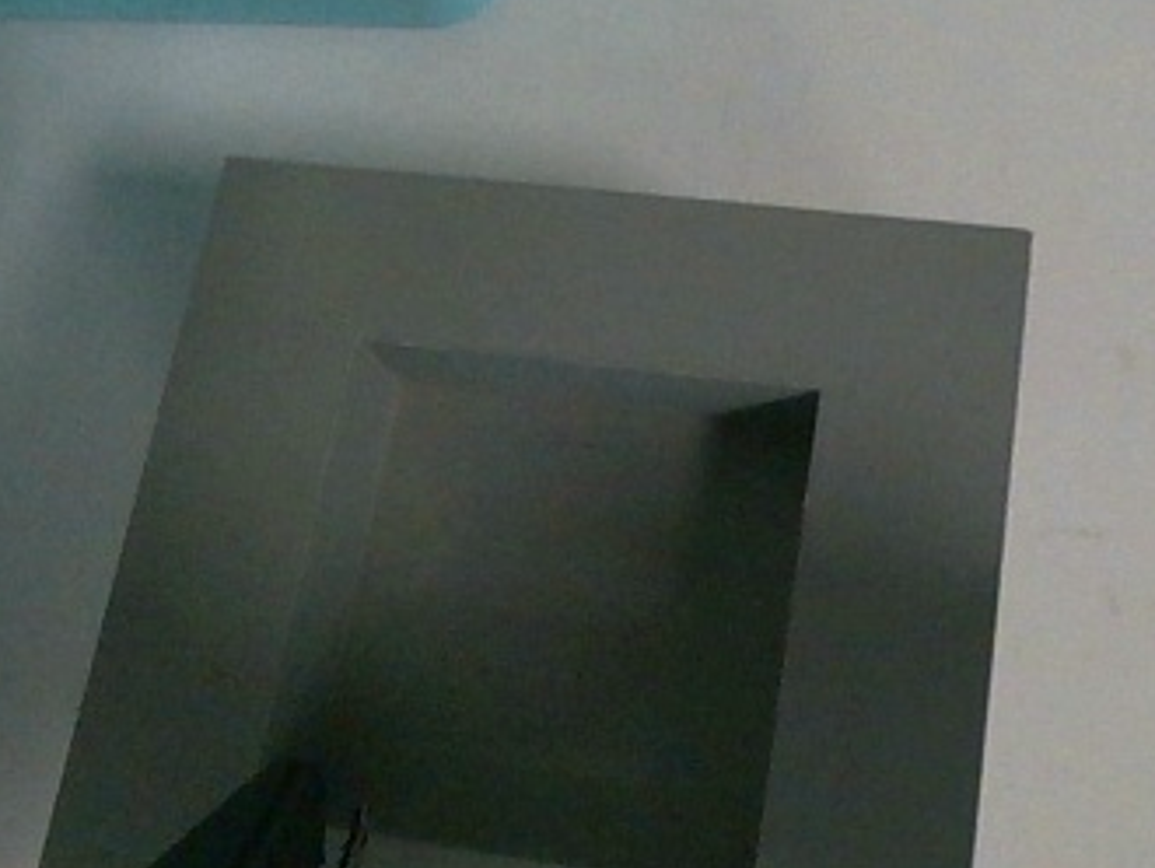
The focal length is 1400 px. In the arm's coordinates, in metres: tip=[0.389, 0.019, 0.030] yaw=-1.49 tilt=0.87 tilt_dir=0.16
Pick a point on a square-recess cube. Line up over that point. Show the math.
Square-recess cube: at (915, 645)
Going straight down, the gripper lands at: (832, 806)
Gap right in the image ≈ 0.008 m
Gap up in the image ≈ 0.014 m
Image right, in the arm's axes = (cos(yaw), sin(yaw)) = (cos(-1.49), sin(-1.49)) = (0.081, -0.997)
Image up, in the arm's axes = (-sin(yaw), cos(yaw)) = (0.997, 0.081)
Move = gap right × image right + gap up × image up = 0.008 × (0.081, -0.997) + 0.014 × (0.997, 0.081) = (0.015, -0.007) m
Target = tip + move = (0.389, 0.019) + (0.015, -0.007) = (0.404, 0.012) m
Distance to move = √(0.015² + (-0.007)²) = 0.017 m
Lined up before moving (within 0.02 m)? 0.017 < 0.02, so yes
